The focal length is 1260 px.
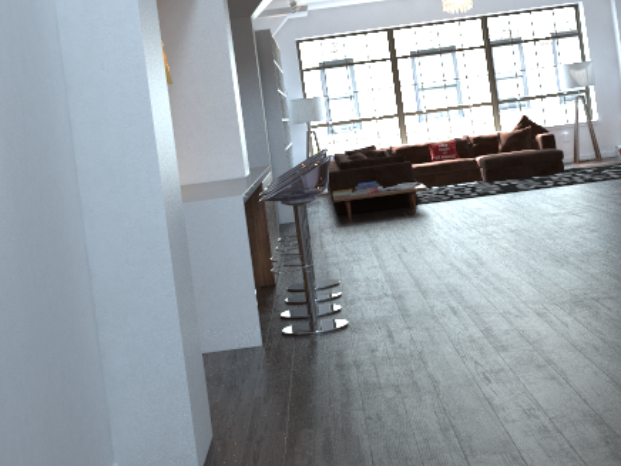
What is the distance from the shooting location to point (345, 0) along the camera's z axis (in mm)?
19364

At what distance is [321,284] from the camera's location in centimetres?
945

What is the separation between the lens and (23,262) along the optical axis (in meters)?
3.66

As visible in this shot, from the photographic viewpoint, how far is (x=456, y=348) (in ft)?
21.2

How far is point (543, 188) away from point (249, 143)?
147 inches

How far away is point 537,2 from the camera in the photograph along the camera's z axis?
20.3 m

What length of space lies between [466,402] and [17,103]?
94.2 inches

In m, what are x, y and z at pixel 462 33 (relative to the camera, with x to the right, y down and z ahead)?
(2.51, -3.29, 20.67)

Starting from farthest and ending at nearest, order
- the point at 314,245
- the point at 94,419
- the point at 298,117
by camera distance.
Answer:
the point at 298,117 → the point at 314,245 → the point at 94,419

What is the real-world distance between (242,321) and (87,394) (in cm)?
292

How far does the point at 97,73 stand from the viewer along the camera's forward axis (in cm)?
458

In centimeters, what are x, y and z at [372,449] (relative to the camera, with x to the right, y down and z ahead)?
(23, 80, 477)

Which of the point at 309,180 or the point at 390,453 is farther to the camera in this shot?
the point at 309,180

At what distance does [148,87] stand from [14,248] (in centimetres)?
118

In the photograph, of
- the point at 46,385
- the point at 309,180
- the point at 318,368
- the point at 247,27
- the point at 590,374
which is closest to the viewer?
the point at 46,385

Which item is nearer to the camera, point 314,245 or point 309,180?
point 309,180

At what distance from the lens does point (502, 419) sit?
4.95 metres

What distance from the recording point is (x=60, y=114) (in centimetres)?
443

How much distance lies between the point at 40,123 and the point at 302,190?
3.35 m

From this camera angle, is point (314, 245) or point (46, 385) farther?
point (314, 245)

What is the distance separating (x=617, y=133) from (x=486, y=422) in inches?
640

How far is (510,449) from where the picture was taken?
452 cm

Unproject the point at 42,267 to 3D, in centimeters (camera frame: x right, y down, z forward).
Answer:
(-82, 10, 389)
